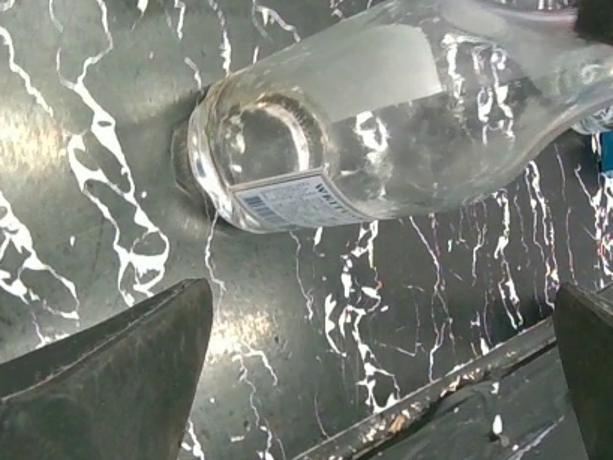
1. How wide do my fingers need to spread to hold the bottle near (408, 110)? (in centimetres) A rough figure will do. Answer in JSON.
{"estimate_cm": 8}
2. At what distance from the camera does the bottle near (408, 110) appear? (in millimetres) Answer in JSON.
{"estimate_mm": 206}
